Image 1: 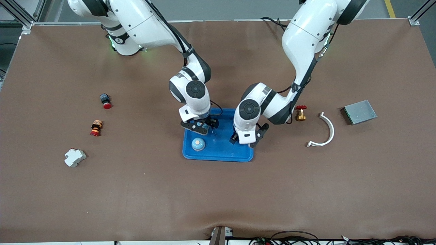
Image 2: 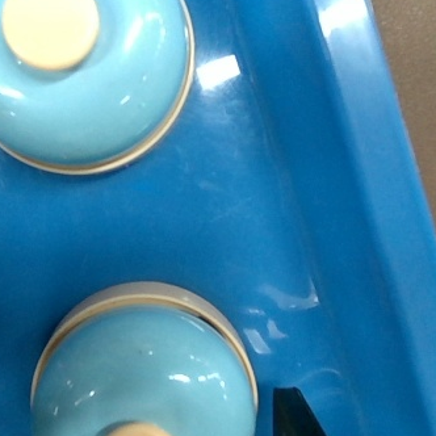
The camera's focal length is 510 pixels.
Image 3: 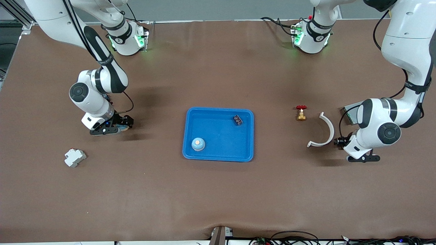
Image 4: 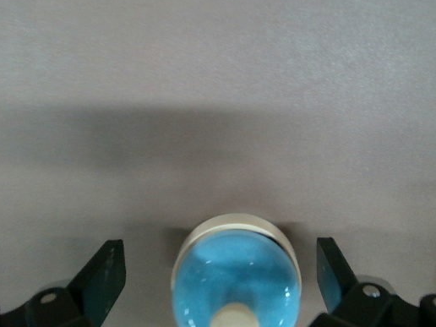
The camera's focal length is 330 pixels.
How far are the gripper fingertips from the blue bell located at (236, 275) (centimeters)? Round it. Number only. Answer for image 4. 3
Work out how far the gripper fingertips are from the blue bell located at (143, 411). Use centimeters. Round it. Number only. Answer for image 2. 5
